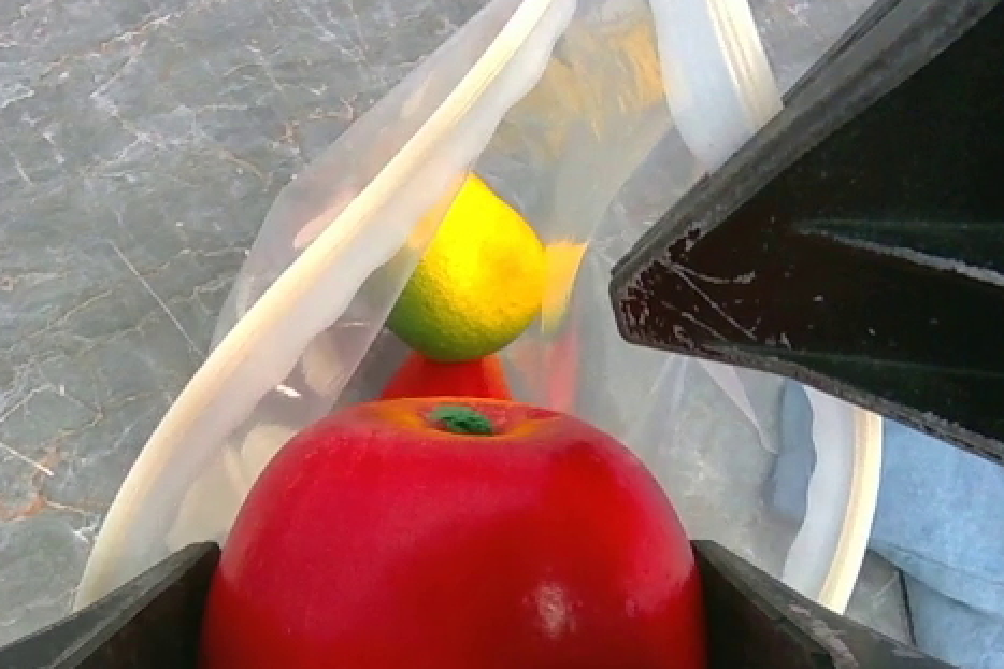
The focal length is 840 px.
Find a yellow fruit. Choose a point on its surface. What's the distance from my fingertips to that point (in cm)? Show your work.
Where the fingertips would meet: pixel (451, 561), depth: about 14.9 cm
Yellow fruit: pixel (474, 293), depth: about 27.4 cm
Ahead = object depth - fingertip depth = 27.4 - 14.9 = 12.5 cm
Right of the fingertips: about 0.5 cm
Down from the fingertips: about -7.1 cm
Total distance = sqrt(ahead^2 + right^2 + down^2) = sqrt(12.5^2 + 0.5^2 + (-7.1)^2) = 14.4 cm
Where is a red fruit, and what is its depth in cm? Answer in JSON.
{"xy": [454, 631], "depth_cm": 9.8}
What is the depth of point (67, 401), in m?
0.307
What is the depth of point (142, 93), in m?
0.341
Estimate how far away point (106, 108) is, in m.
0.334
